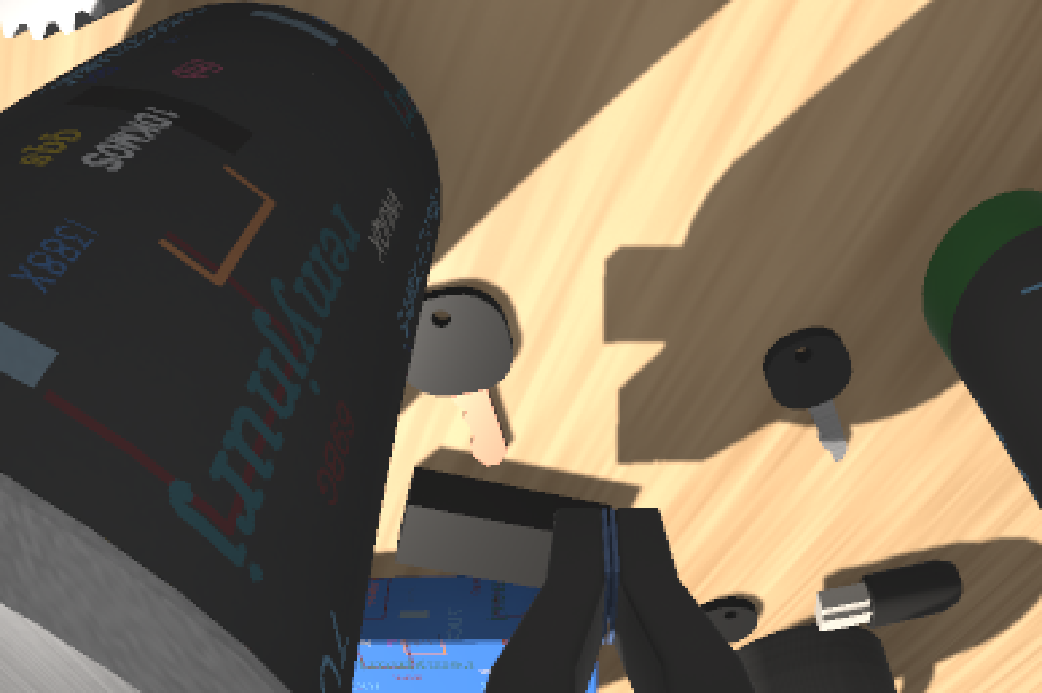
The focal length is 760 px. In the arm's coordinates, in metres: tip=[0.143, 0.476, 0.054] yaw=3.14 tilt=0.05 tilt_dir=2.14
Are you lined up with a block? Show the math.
Block: at (479, 527)
Spot straight below the gripper: (598, 467)
Offset right in the image ≈ -0.028 m
Offset up in the image ≈ -0.006 m
Image right, in the arm's axes = (cos(yaw), sin(yaw)) = (cos(3.14), sin(3.14)) = (-1.000, 0.002)
Image up, in the arm's axes = (-sin(yaw), cos(yaw)) = (-0.002, -1.000)
Move = offset right × image right + offset up × image up = -0.028 × (-1.000, 0.002) + (-0.006) × (-0.002, -1.000) = (0.028, 0.006) m
New position = tip + move = (0.143, 0.476) + (0.028, 0.006) = (0.171, 0.482) m
Distance to move = √(0.028² + 0.006²) = 0.029 m
Lined up (within 0.02 m)? 0.029 ≥ 0.02, so no
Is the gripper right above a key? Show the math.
Key: at (465, 361)
Spot straight below the gripper: (598, 467)
Offset right in the image ≈ -0.028 m
Offset up in the image ≈ 0.034 m
Image right, in the arm's axes = (cos(yaw), sin(yaw)) = (cos(3.14), sin(3.14)) = (-1.000, 0.002)
Image up, in the arm's axes = (-sin(yaw), cos(yaw)) = (-0.002, -1.000)
Move = offset right × image right + offset up × image up = -0.028 × (-1.000, 0.002) + 0.034 × (-0.002, -1.000) = (0.028, -0.034) m
New position = tip + move = (0.143, 0.476) + (0.028, -0.034) = (0.171, 0.442) m
Distance to move = √(0.028² + (-0.034)²) = 0.044 m
Lined up (within 0.02 m)? 0.044 ≥ 0.02, so no
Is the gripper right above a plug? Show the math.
Plug: at (890, 597)
Spot straight below the gripper: (598, 467)
Offset right in the image ≈ 0.085 m
Offset up in the image ≈ -0.044 m
Image right, in the arm's axes = (cos(yaw), sin(yaw)) = (cos(3.14), sin(3.14)) = (-1.000, 0.002)
Image up, in the arm's axes = (-sin(yaw), cos(yaw)) = (-0.002, -1.000)
Move = offset right × image right + offset up × image up = 0.085 × (-1.000, 0.002) + (-0.044) × (-0.002, -1.000) = (-0.085, 0.044) m
New position = tip + move = (0.143, 0.476) + (-0.085, 0.044) = (0.058, 0.520) m
Distance to move = √((-0.085)² + 0.044²) = 0.096 m
Lined up (within 0.02 m)? 0.096 ≥ 0.02, so no
